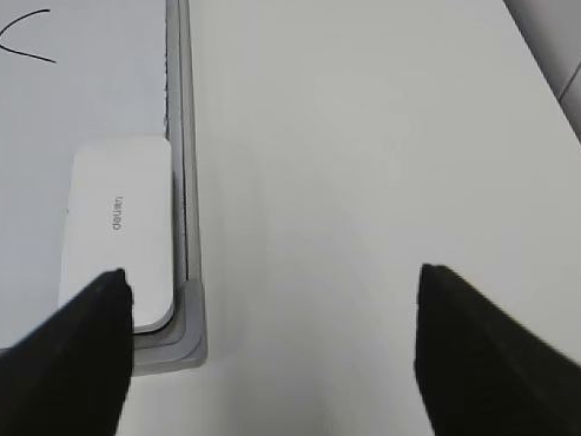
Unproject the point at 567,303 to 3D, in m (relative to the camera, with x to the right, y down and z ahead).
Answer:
(0.169, 0.052, 0.363)

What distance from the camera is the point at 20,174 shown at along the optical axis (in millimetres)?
387

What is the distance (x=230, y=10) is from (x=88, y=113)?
16.7 cm

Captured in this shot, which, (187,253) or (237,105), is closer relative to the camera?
(187,253)

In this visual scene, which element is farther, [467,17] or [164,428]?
[467,17]

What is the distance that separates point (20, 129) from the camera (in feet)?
1.34

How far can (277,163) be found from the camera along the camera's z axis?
1.353 ft

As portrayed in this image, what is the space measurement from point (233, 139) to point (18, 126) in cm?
15.4

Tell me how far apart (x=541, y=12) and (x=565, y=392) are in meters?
0.49

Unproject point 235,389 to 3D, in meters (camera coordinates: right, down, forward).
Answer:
(-0.031, 0.094, 0.326)

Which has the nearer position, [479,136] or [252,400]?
[252,400]

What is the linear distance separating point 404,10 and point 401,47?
0.168 feet

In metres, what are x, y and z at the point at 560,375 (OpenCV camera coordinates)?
(0.037, 0.022, 0.082)

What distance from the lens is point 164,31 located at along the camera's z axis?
18.55 inches

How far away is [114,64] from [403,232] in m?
0.26

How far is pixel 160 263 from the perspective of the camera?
32.0 centimetres

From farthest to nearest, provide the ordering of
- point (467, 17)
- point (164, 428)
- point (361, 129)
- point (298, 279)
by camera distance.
point (467, 17)
point (361, 129)
point (298, 279)
point (164, 428)

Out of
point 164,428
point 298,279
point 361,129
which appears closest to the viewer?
point 164,428

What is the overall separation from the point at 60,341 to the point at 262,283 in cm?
27.4

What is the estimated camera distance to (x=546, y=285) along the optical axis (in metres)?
0.37

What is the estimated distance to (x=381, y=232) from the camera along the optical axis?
1.262 feet

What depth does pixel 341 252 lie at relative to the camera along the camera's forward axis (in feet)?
1.23

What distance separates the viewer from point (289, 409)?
321 mm
